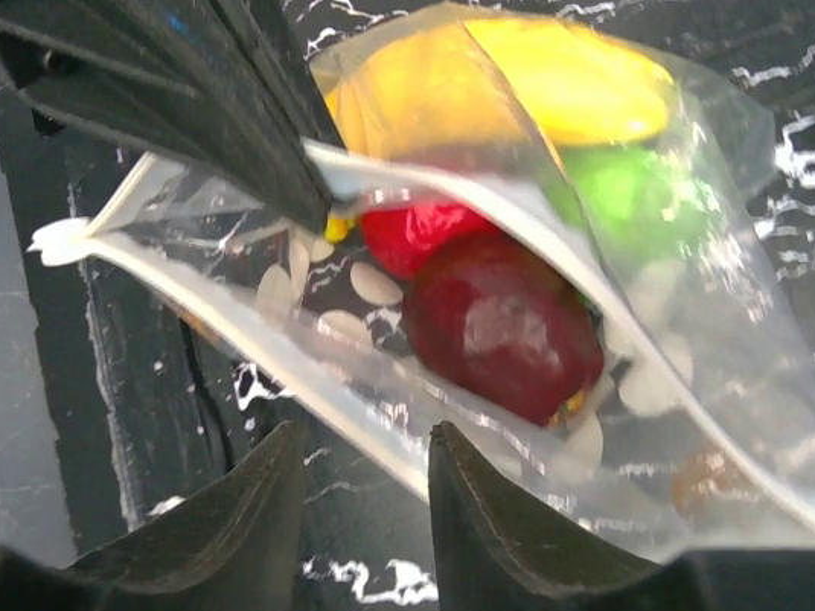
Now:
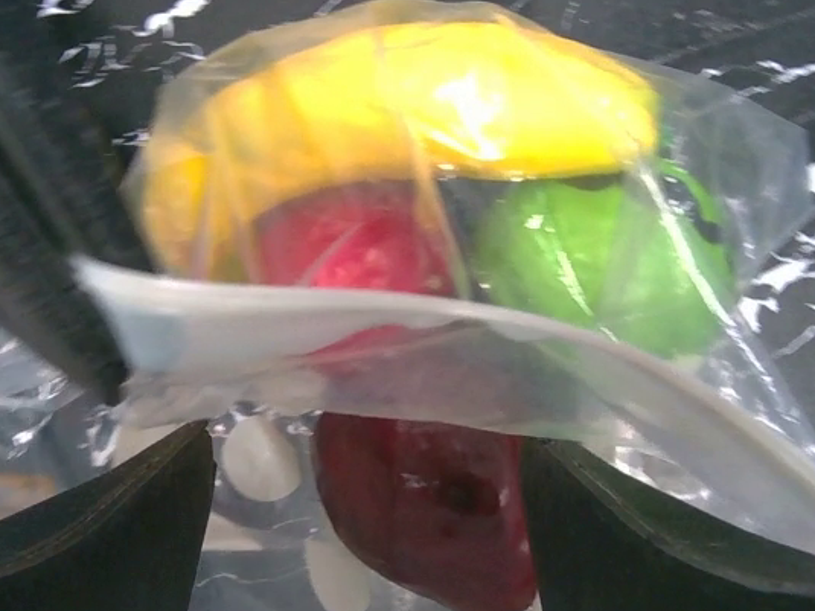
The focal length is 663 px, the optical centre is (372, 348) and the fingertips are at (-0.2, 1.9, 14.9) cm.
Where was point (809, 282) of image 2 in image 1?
[777, 237]
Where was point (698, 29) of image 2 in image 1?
[685, 49]
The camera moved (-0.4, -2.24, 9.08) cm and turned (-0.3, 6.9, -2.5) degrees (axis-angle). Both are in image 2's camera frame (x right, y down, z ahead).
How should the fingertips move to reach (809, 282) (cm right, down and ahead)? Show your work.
Match in image 1: (777, 237)
Lens distortion: small
Without the rotation = (777, 237) rotated by (0.3, -6.9, 2.5) degrees = (679, 255)
Disparity in x = 679 − 809 = -130 px
Pixels from centre = 679 − 372 = 307 px
Depth = (focal length × move right − pixels from centre × move ahead) ÷ disparity = (663 × (-0.4) − 307 × 9.08) ÷ (-130) = (-265.2 − 2787.56) ÷ (-130) = -3052.76 ÷ (-130) = 23.5 cm
Right of the camera ≈ 15.7 cm
Down from the camera ≈ -2.3 cm
From the fingertips = (right, down, depth) − fingertips = (15.7, -2.3, 23.5) − (-0.2, 1.9, 14.9) = (15.9, -4.2, 8.6) cm
Between the fingers? no
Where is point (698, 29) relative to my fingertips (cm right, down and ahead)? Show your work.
Match in image 1: (685, 49)
Lens distortion: small
Without the rotation = (685, 49) rotated by (0.3, -6.9, 2.5) degrees = (605, 71)
Disparity in x = 605 − 698 = -93 px
Pixels from centre = 605 − 372 = 233 px
Depth = (focal length × move right − pixels from centre × move ahead) ÷ disparity = (663 × (-0.4) − 233 × 9.08) ÷ (-93) = (-265.2 − 2115.64) ÷ (-93) = -2380.84 ÷ (-93) = 25.6 cm
Right of the camera = (x − centre x) × depth ÷ focal length = (698 − 372) × 25.6 ÷ 663 = 12.6 cm
Down from the camera = (y − centre y) × depth ÷ focal length = (29 − 348) × 25.6 ÷ 663 = -12.3 cm
From the fingertips = (right, down, depth) − fingertips = (12.6, -12.3, 25.6) − (-0.2, 1.9, 14.9) = (12.8, -14.2, 10.7) cm
Between the fingers? no
